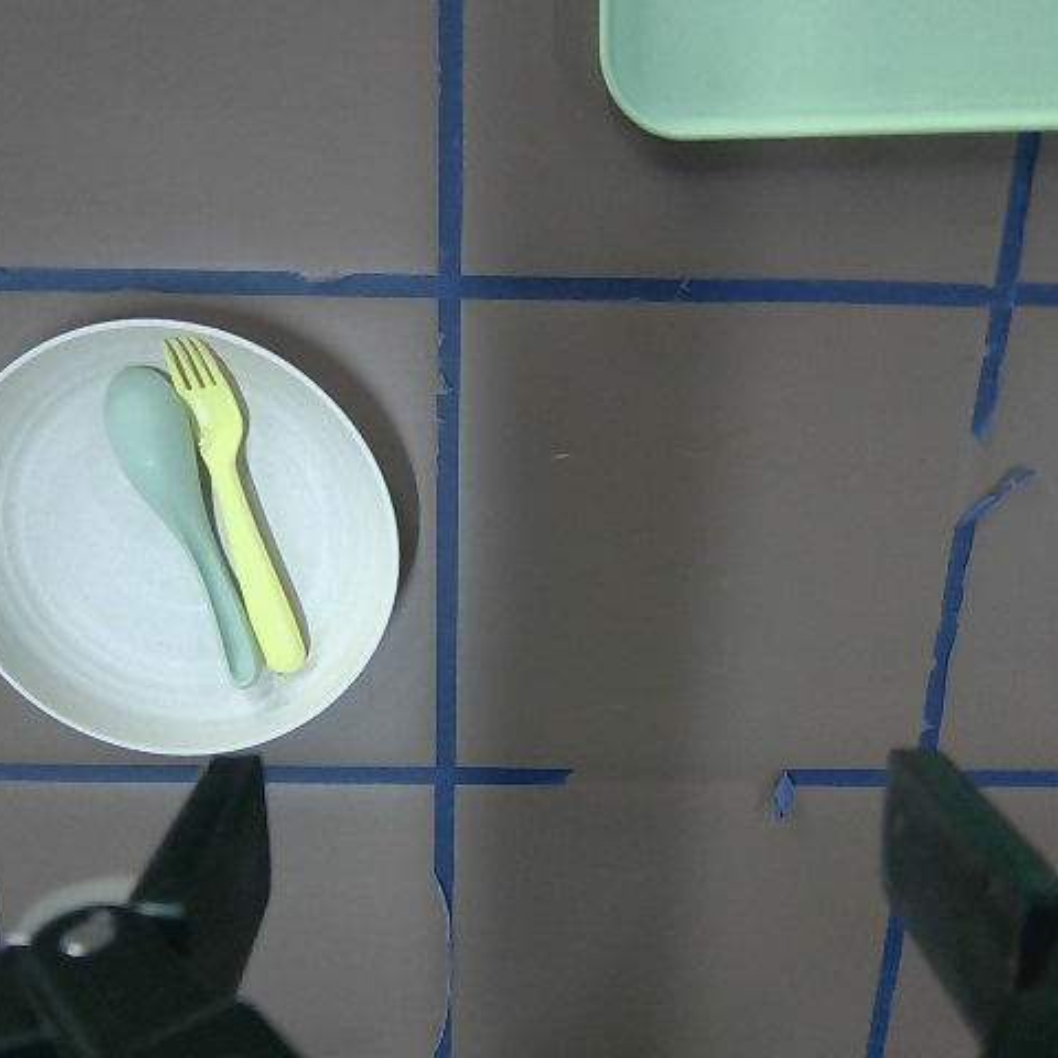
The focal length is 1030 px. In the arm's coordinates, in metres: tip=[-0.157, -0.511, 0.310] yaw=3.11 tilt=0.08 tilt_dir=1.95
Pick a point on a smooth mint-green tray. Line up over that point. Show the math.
Smooth mint-green tray: pixel (693, 67)
Going straight down, the gripper lands at: (515, 417)
Offset right in the image ≈ 0.074 m
Offset up in the image ≈ 0.140 m
Image right, in the arm's axes = (cos(yaw), sin(yaw)) = (cos(3.11), sin(3.11)) = (-1.000, 0.032)
Image up, in the arm's axes = (-sin(yaw), cos(yaw)) = (-0.032, -1.000)
Move = offset right · image right + offset up · image up = 0.074 · (-1.000, 0.032) + 0.140 · (-0.032, -1.000) = (-0.078, -0.138) m
Target = tip + move = (-0.157, -0.511) + (-0.078, -0.138) = (-0.235, -0.649) m
Length of the move = √((-0.078)² + (-0.138)²) = 0.159 m
Already lined up (within 0.02 m)? 0.159 ≥ 0.02, so no
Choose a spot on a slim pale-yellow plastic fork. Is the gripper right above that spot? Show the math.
Slim pale-yellow plastic fork: pixel (199, 375)
Going straight down, the gripper lands at: (515, 417)
Offset right in the image ≈ -0.134 m
Offset up in the image ≈ 0.023 m
Image right, in the arm's axes = (cos(yaw), sin(yaw)) = (cos(3.11), sin(3.11)) = (-1.000, 0.032)
Image up, in the arm's axes = (-sin(yaw), cos(yaw)) = (-0.032, -1.000)
Move = offset right · image right + offset up · image up = -0.134 · (-1.000, 0.032) + 0.023 · (-0.032, -1.000) = (0.133, -0.027) m
Target = tip + move = (-0.157, -0.511) + (0.133, -0.027) = (-0.024, -0.538) m
Length of the move = √(0.133² + (-0.027)²) = 0.136 m
Lined up (within 0.02 m)? 0.136 ≥ 0.02, so no
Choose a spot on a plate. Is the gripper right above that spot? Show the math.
Plate: pixel (76, 594)
Going straight down, the gripper lands at: (515, 417)
Offset right in the image ≈ -0.203 m
Offset up in the image ≈ -0.076 m
Image right, in the arm's axes = (cos(yaw), sin(yaw)) = (cos(3.11), sin(3.11)) = (-1.000, 0.032)
Image up, in the arm's axes = (-sin(yaw), cos(yaw)) = (-0.032, -1.000)
Move = offset right · image right + offset up · image up = -0.203 · (-1.000, 0.032) + (-0.076) · (-0.032, -1.000) = (0.205, 0.070) m
Target = tip + move = (-0.157, -0.511) + (0.205, 0.070) = (0.048, -0.441) m
Length of the move = √(0.205² + 0.070²) = 0.217 m
Lined up (within 0.02 m)? 0.217 ≥ 0.02, so no
